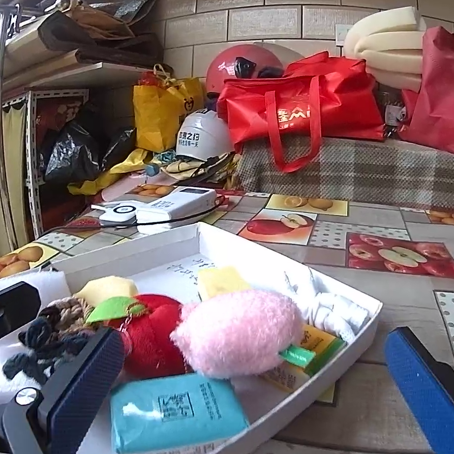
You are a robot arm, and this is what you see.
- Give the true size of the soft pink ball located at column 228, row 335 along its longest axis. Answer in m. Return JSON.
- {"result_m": 0.073}
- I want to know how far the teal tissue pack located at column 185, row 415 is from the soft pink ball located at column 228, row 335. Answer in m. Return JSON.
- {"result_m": 0.051}
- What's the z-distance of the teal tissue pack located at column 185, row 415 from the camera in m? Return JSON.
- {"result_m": 0.145}
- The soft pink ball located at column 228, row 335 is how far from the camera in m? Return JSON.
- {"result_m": 0.160}
